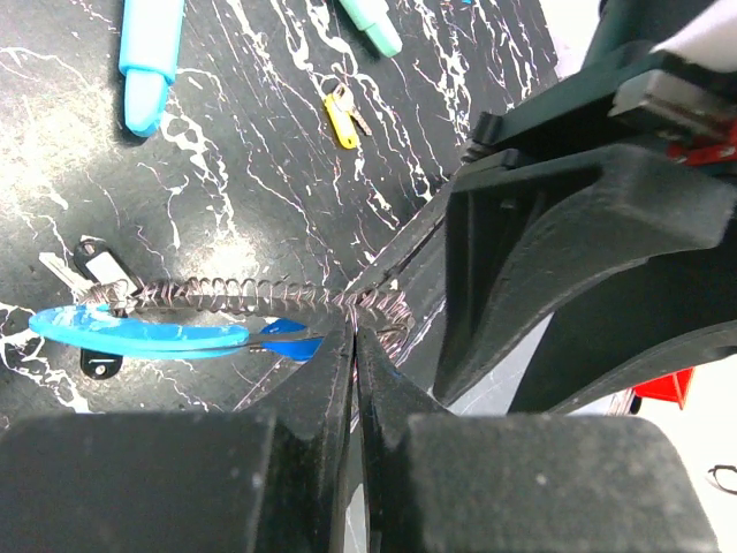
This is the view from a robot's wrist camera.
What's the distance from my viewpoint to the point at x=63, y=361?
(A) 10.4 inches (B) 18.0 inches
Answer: A
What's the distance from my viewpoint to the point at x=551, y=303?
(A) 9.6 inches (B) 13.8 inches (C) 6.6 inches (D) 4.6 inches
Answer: D
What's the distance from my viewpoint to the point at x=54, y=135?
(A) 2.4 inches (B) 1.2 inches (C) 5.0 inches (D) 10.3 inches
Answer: D
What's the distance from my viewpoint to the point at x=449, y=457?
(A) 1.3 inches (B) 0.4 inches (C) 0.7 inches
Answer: A
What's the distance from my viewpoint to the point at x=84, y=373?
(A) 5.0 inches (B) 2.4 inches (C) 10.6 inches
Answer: C
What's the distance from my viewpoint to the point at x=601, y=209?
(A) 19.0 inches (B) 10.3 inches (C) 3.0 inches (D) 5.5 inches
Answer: C
